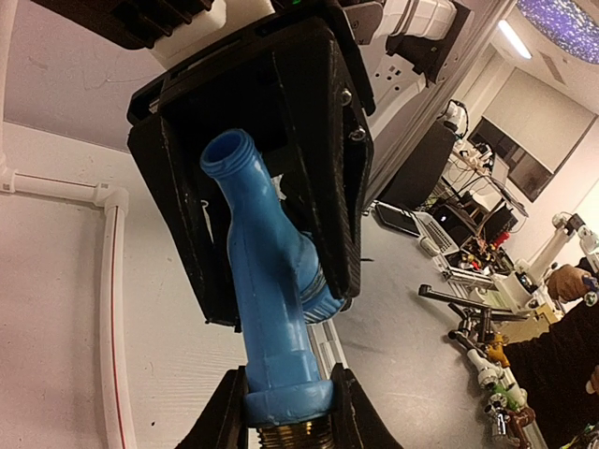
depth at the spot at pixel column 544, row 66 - 325 cm
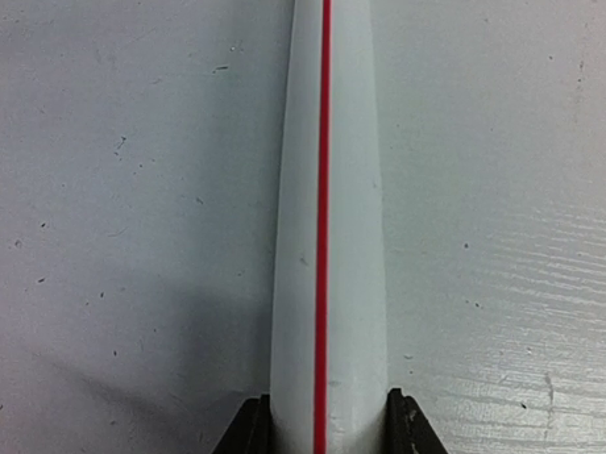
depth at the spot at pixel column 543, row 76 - 13 cm
